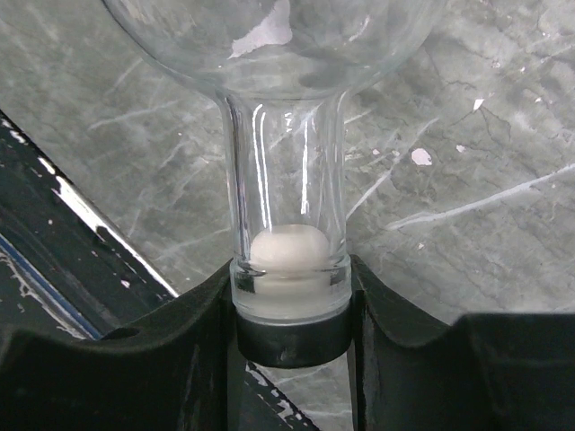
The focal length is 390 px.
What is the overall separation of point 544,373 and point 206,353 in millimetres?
66

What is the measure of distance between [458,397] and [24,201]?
248mm

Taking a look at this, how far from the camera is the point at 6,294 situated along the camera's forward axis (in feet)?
0.792

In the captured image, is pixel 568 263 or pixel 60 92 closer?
pixel 568 263

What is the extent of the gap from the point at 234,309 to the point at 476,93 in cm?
11.7

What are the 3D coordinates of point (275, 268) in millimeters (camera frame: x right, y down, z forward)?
(-3, 15, 109)

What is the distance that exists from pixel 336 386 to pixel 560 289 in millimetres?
112

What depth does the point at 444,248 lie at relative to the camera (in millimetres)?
161

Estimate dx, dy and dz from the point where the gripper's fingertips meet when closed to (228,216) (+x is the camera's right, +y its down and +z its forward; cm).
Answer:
(-3.3, -1.7, 3.9)

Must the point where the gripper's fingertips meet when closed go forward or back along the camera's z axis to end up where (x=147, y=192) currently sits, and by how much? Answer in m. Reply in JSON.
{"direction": "forward", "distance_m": 0.050}

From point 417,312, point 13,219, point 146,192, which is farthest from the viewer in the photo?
point 13,219

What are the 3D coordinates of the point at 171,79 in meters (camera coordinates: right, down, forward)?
(-0.052, -0.061, 0.178)

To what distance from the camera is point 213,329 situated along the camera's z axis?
3.52 inches

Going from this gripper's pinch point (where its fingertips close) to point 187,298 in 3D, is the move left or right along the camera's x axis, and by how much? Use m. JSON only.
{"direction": "left", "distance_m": 0.030}

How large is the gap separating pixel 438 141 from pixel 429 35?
40 millimetres

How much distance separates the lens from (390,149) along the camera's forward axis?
0.158 meters

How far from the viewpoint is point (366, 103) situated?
0.512 ft

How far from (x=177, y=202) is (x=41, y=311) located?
0.381 ft

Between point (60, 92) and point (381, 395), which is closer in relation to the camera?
point (381, 395)

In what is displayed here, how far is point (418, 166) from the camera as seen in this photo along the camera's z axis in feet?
0.511

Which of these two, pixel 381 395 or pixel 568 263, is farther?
pixel 568 263

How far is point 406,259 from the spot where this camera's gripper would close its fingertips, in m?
0.050

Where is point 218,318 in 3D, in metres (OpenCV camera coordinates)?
(-0.016, 0.024, 0.094)

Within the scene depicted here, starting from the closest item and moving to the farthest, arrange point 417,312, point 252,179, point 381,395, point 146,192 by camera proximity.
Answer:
point 381,395 < point 417,312 < point 252,179 < point 146,192

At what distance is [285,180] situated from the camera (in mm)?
115

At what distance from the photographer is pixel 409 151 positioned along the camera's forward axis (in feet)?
0.510

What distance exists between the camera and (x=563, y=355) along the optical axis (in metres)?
0.030
